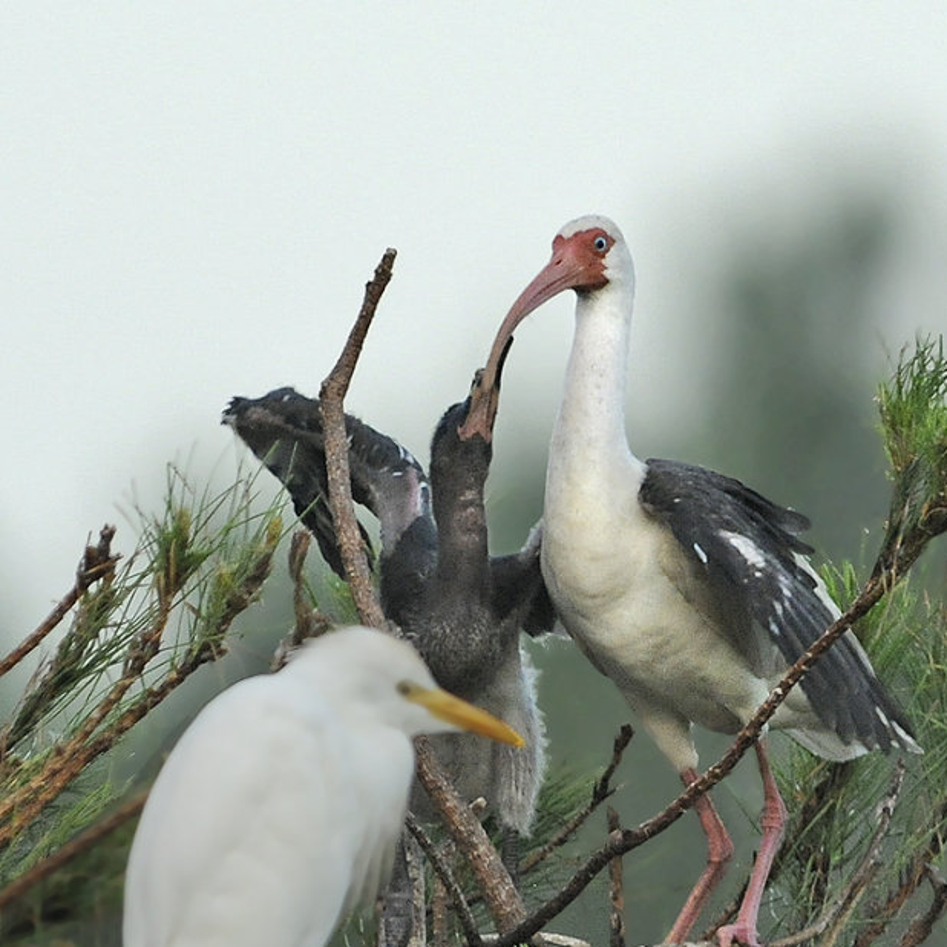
For this image, determine the depth of pixel column 817, row 757.
(A) 5.53 meters (B) 2.88 meters
B
What's the range from the camera to the white egret located at column 265, row 861?
(A) 1.71 meters (B) 1.07 meters
A
Say how far pixel column 817, row 757 is from the white egret located at column 265, row 861.
(A) 0.66 meters (B) 1.23 meters
B
Q: distance between pixel column 374, row 691 and the dry brown twig located at column 376, row 616?
(A) 2.84 meters (B) 0.70 meters (C) 1.41 meters
B
